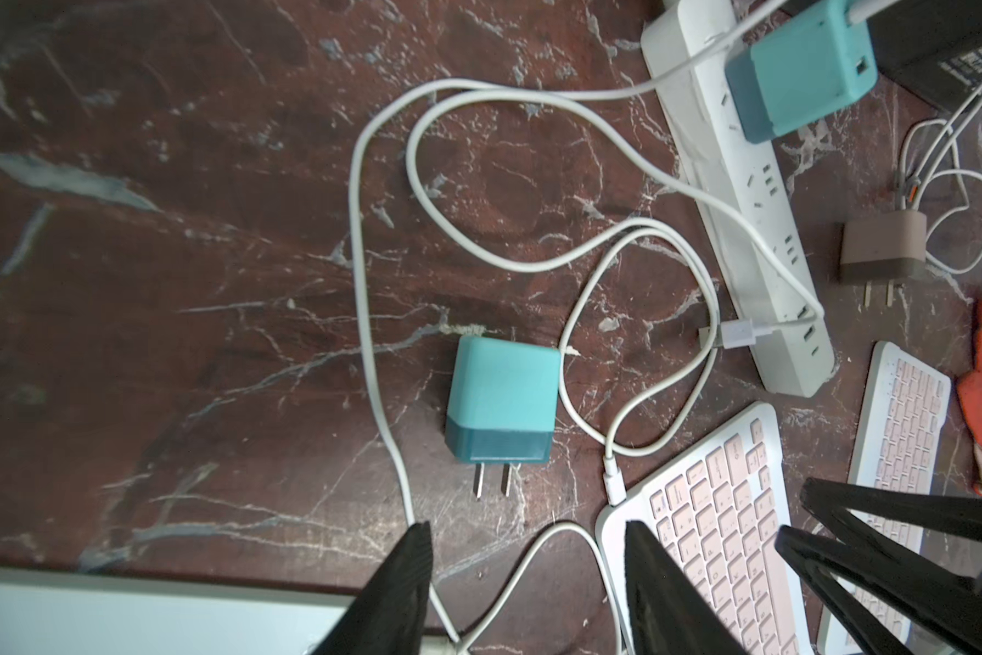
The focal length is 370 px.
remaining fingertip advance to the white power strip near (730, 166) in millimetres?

143 mm.

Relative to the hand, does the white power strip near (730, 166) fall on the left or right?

Right.

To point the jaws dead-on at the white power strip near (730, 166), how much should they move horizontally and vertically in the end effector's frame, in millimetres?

106 mm right and 72 mm up.

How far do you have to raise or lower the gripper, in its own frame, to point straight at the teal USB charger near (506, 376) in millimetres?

8 mm up.

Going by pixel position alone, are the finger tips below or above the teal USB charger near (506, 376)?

Below.

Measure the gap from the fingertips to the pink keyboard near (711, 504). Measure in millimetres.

183 mm.

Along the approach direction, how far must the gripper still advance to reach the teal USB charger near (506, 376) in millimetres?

57 mm.

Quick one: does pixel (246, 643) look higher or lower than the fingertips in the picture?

Lower.

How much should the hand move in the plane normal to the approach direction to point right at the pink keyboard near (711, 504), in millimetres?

115 mm right and 106 mm down.

